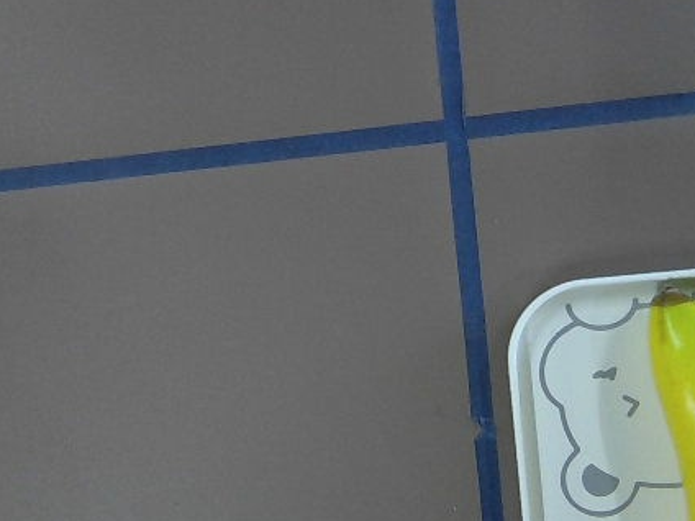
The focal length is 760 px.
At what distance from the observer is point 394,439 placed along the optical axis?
349 millimetres

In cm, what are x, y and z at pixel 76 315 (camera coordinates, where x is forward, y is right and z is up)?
(35.6, -12.6, -2.6)

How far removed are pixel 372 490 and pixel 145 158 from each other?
0.186m

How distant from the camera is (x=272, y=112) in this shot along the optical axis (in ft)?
1.136

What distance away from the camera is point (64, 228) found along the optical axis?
354 millimetres

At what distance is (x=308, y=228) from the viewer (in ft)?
1.140

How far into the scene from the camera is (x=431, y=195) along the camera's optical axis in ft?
1.126

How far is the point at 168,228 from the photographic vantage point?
13.83 inches

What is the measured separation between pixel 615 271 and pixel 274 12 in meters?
0.191

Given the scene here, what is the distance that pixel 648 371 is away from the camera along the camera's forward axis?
0.340 meters

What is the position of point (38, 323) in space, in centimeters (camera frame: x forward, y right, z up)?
(35.7, -14.5, -3.0)

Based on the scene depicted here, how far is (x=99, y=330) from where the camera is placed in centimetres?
35.5

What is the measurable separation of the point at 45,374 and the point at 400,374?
16.7 cm

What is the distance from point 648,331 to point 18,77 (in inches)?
12.09

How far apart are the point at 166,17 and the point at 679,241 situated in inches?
9.83

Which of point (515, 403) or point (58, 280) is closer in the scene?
point (515, 403)

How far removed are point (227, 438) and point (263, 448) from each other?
0.058 ft

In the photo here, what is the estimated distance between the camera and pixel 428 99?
342 millimetres

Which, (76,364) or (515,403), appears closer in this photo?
(515,403)

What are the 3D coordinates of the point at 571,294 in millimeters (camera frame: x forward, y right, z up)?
(335, 99, -15)

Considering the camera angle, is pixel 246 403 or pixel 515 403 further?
pixel 246 403
